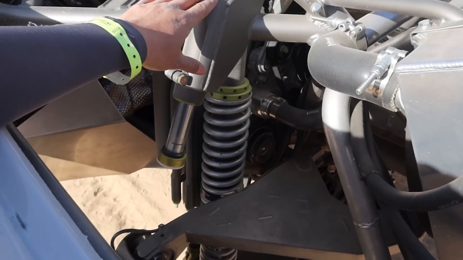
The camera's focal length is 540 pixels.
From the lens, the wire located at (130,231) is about 95.3cm away.
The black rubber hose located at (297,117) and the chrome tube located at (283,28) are 20.5cm apart.
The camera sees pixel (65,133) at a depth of 100.7cm.
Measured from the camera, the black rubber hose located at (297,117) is 103.2cm away.
